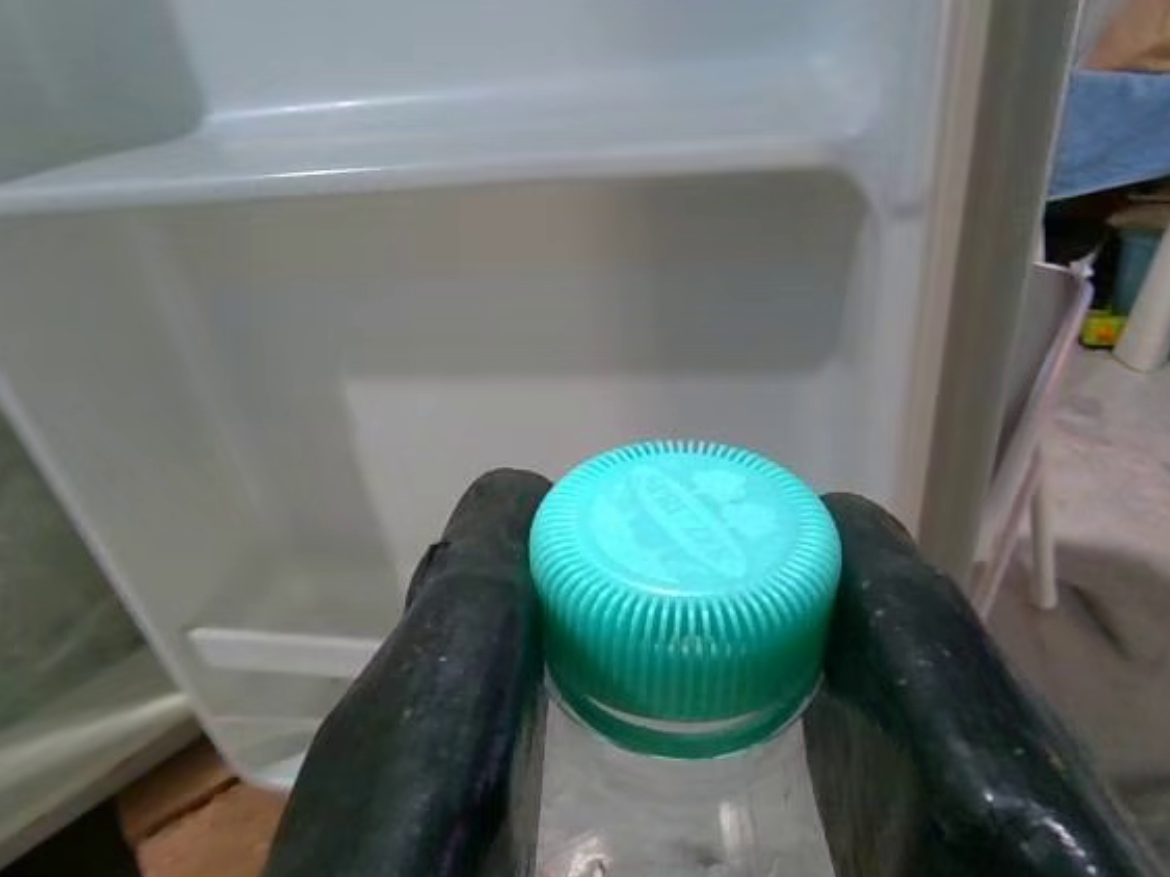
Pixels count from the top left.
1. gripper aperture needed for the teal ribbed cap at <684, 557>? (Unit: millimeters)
Around 27 mm across.
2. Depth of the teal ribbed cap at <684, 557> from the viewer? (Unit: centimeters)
That's 7.6 cm.
